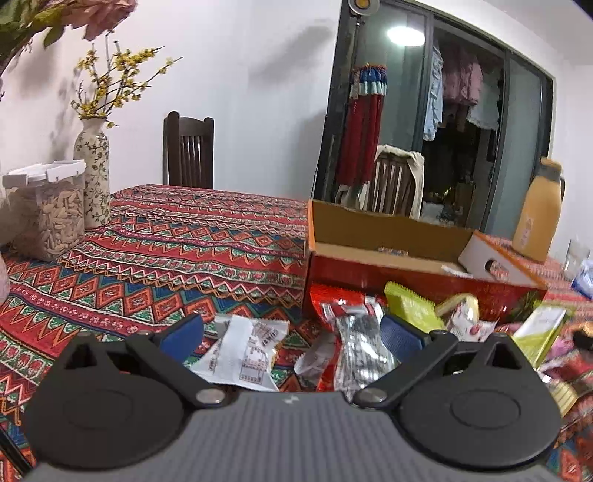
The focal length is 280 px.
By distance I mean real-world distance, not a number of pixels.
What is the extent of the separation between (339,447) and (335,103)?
1936mm

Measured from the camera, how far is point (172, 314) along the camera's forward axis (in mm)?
239

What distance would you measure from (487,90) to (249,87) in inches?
101.37

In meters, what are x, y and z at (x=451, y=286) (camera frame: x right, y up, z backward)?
(0.161, -0.039, -0.246)

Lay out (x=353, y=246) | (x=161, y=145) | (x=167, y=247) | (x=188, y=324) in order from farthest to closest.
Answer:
(x=161, y=145) → (x=353, y=246) → (x=167, y=247) → (x=188, y=324)

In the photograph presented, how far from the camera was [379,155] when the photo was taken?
1649 millimetres

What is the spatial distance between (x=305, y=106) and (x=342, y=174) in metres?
0.630

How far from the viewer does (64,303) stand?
0.702ft

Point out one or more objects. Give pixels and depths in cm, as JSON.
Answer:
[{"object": "white snack packet", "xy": [245, 356], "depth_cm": 18.1}, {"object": "flower vase", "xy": [93, 171], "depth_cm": 36.4}]

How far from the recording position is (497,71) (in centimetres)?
197.8

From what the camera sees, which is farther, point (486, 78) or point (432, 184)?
point (432, 184)

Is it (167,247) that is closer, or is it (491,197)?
(167,247)

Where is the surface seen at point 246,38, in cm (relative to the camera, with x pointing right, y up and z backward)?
(-29.1, 131.3, -135.7)

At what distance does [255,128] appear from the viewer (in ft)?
6.098

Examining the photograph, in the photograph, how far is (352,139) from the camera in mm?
1539

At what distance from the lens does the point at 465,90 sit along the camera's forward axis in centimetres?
217.3

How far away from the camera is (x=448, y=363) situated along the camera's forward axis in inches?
3.23

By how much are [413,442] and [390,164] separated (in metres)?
1.828
